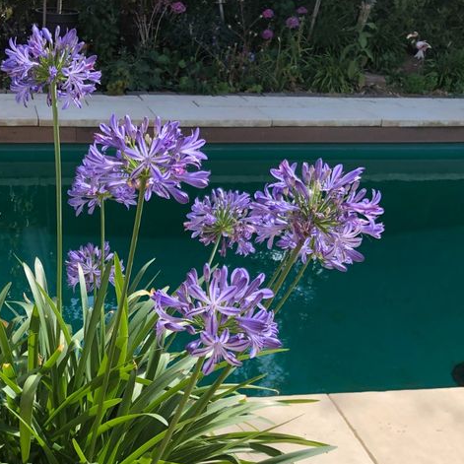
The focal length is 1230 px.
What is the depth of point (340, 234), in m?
1.773
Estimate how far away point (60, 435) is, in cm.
196.4
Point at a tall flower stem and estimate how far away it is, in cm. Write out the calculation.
Position in the image: (117, 318)
Edge pixels: (90, 458), (145, 180)
Apparent size = √((145 − 90)² + (458 − 180)²) = 283 px
Actual size ≈ 44.2 cm
Depth = focal length × actual size ÷ apparent size = 1230 × 44.2 ÷ 283 = 192.1 cm
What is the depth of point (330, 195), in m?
1.762
